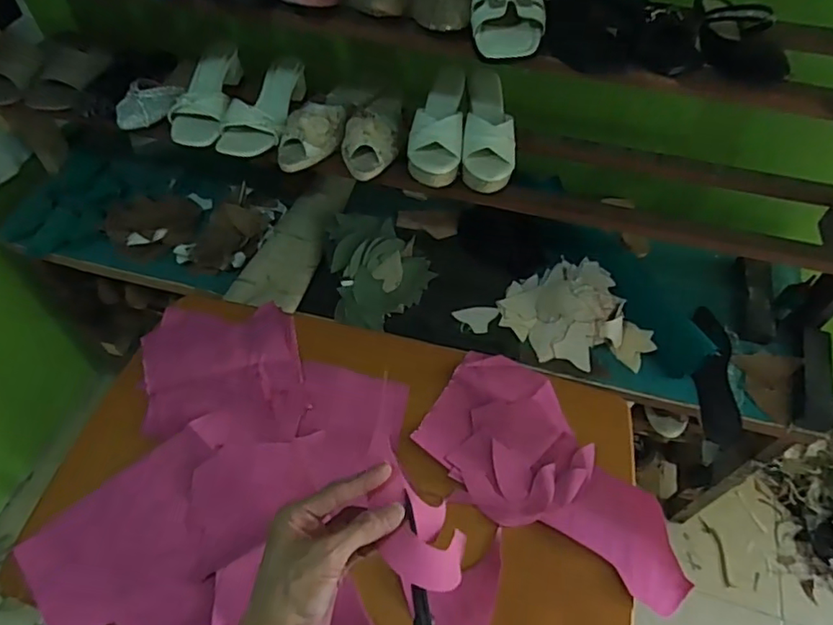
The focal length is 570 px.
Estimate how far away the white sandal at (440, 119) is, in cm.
92.6
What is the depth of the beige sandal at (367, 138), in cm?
94.6
